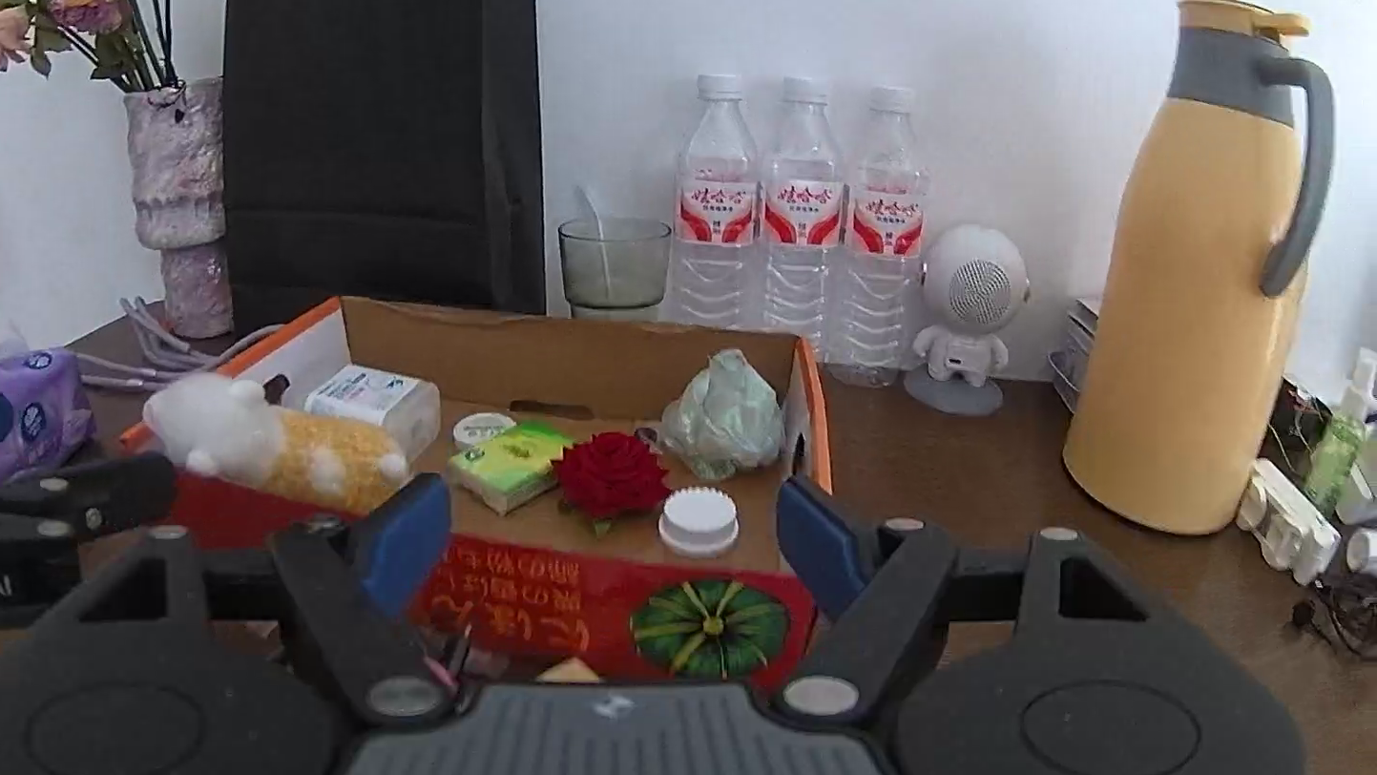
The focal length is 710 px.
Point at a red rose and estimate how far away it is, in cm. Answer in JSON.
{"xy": [611, 473], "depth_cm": 35.3}
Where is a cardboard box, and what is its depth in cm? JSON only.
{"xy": [536, 585], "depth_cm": 24.5}
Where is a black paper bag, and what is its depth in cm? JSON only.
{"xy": [383, 94], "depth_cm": 46.4}
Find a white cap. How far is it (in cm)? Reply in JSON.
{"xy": [881, 98], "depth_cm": 46.2}
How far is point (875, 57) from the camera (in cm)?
48.0
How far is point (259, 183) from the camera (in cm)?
51.3
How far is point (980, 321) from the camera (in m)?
0.463
